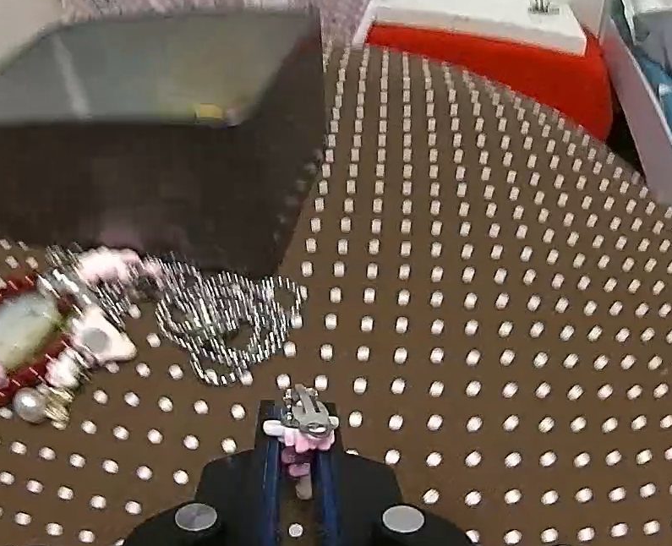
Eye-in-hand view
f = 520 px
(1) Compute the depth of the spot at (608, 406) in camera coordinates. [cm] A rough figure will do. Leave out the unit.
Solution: 15
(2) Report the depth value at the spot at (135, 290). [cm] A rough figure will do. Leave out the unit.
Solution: 18
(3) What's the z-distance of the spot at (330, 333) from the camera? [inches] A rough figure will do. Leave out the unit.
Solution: 7
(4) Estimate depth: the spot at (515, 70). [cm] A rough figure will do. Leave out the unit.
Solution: 121
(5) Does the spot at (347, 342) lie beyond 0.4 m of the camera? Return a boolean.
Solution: False
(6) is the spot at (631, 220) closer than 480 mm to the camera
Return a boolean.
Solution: True
